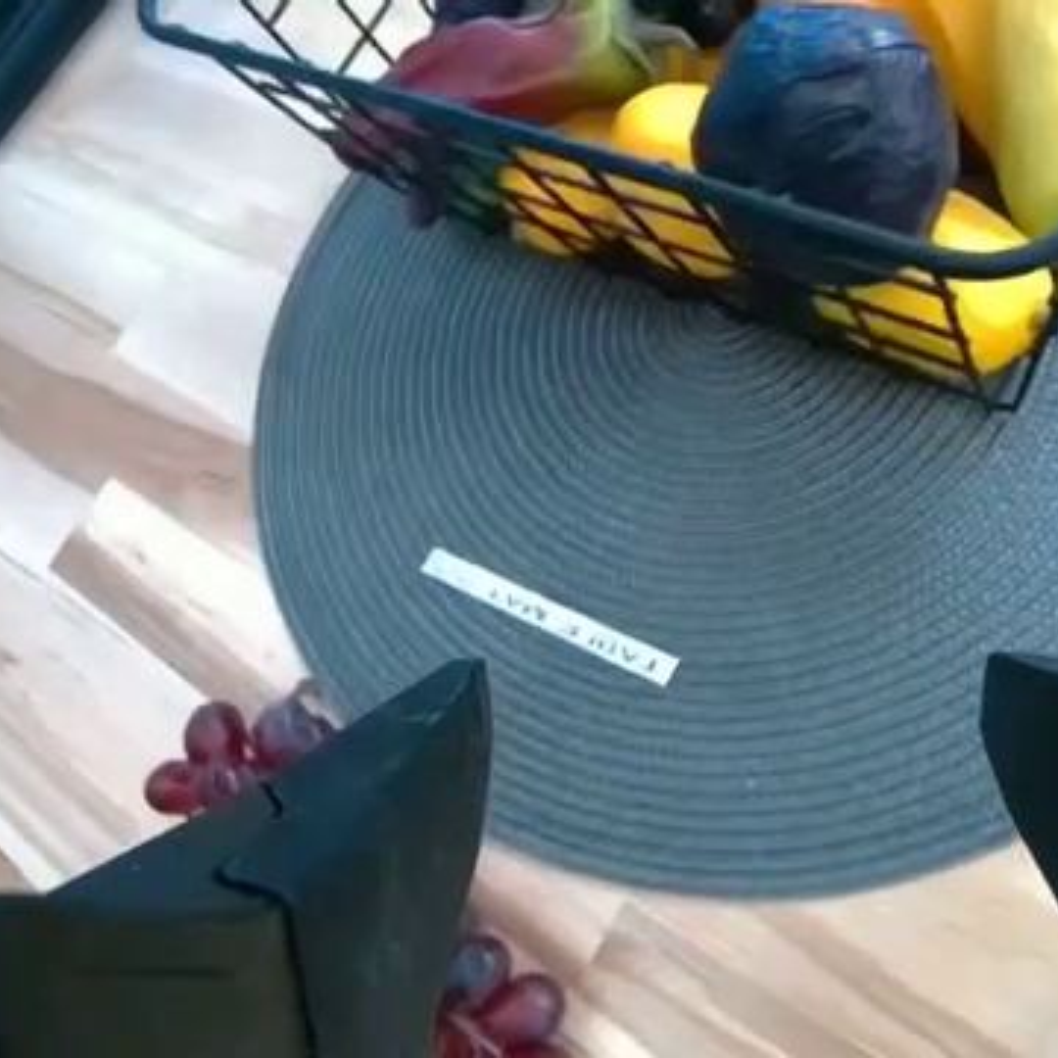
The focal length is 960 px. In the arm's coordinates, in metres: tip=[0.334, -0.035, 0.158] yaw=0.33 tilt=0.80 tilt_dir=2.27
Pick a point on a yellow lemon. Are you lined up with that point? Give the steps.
Yellow lemon: at (997, 304)
Where the gripper would land if it went straight down: (916, 815)
Error right in the picture ~ 0.038 m
Error up in the picture ~ 0.116 m
Picture right, in the arm's axes = (cos(yaw), sin(yaw)) = (cos(0.33), sin(0.33)) = (0.946, 0.324)
Picture up, in the arm's axes = (-sin(yaw), cos(yaw)) = (-0.324, 0.946)
Move = error right * picture right + error up * picture up = 0.038 * (0.946, 0.324) + 0.116 * (-0.324, 0.946) = (-0.002, 0.122) m
New position = tip + move = (0.334, -0.035) + (-0.002, 0.122) = (0.332, 0.087) m
Length of the move = sqrt((-0.002)**2 + 0.122**2) = 0.122 m
Lined up (within 0.02 m)? 0.122 >= 0.02, so no
